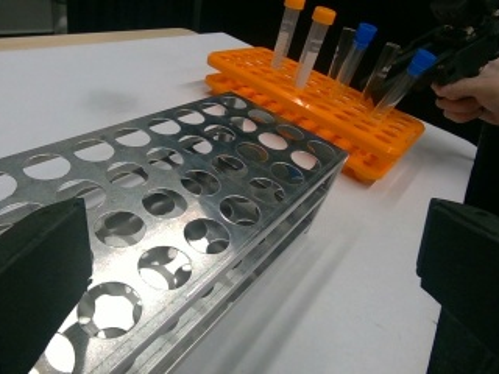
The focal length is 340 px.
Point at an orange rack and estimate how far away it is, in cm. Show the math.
Location: (326, 108)
Edge pixels: (207, 59), (399, 156)
Size in pixels = sqrt((399 - 207)**2 + (156 - 59)**2) = 215 px
Physical size ~ 23.8 cm
Depth = focal length * physical size / size in pixels = 340 * 23.8 / 215 = 37.6 cm
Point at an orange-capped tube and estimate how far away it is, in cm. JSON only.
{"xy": [320, 27], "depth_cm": 33.3}
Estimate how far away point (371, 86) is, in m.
0.38
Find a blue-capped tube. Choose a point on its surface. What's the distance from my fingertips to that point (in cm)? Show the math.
Where the fingertips would meet: at (251, 209), depth ~ 11.4 cm
Blue-capped tube: at (423, 58), depth ~ 29.3 cm
Ahead = object depth - fingertip depth = 29.3 - 11.4 = 17.9 cm
Right of the fingertips ~ 16.5 cm
Down from the fingertips ~ -12.0 cm
Straight-line distance = sqrt(ahead**2 + right**2 + down**2) = sqrt(17.9**2 + 16.5**2 + (-12.0)**2) = 27.1 cm
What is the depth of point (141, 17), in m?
2.41
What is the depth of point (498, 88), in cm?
35.5
